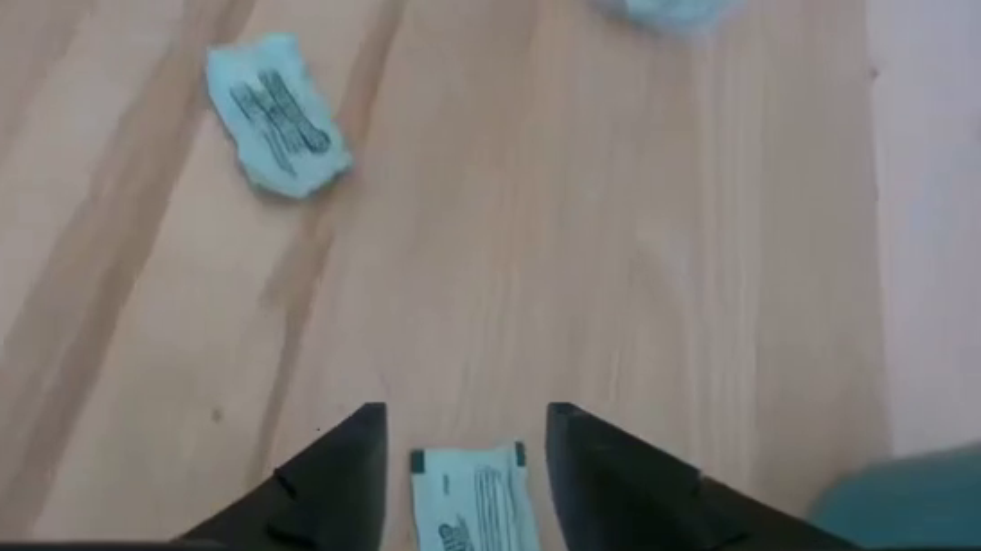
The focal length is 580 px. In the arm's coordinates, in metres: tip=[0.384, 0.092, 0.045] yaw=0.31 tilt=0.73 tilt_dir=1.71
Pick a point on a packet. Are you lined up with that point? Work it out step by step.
Packet: pixel (477, 541)
Spot straight below the gripper: (421, 459)
Offset right in the picture ≈ 0.015 m
Offset up in the picture ≈ -0.021 m
Picture right, in the arm's axes = (cos(yaw), sin(yaw)) = (cos(0.31), sin(0.31)) = (0.952, 0.305)
Picture up, in the arm's axes = (-sin(yaw), cos(yaw)) = (-0.305, 0.952)
Move = offset right * picture right + offset up * picture up = 0.015 * (0.952, 0.305) + (-0.021) * (-0.305, 0.952) = (0.021, -0.015) m
New position = tip + move = (0.384, 0.092) + (0.021, -0.015) = (0.405, 0.077) m
Length of the move = sqrt(0.021^2 + (-0.015)^2) = 0.026 m
Lined up (within 0.02 m)? 0.026 >= 0.02, so no
